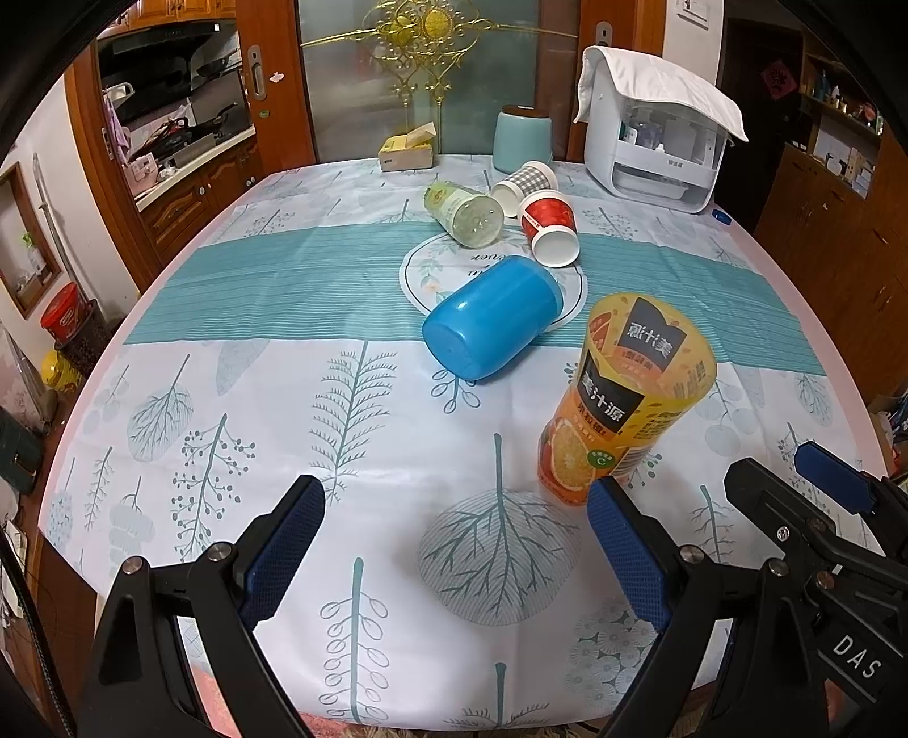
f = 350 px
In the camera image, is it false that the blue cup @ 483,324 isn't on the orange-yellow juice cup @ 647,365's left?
Yes.
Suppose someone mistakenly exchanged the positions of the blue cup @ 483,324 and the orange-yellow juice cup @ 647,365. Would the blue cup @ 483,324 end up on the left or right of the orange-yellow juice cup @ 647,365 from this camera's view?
Right.
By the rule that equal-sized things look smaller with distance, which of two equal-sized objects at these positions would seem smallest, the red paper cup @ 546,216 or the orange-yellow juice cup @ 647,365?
The red paper cup.
